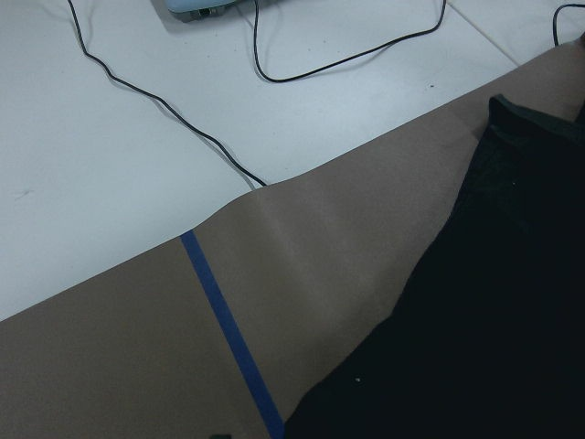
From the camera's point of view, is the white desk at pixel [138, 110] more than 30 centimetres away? Yes
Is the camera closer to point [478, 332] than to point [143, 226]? Yes
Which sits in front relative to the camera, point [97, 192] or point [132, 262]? Point [132, 262]
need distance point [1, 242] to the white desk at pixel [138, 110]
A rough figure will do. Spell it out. Twenty-one centimetres
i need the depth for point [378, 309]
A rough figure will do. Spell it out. Twenty-eight centimetres
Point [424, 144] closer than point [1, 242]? Yes
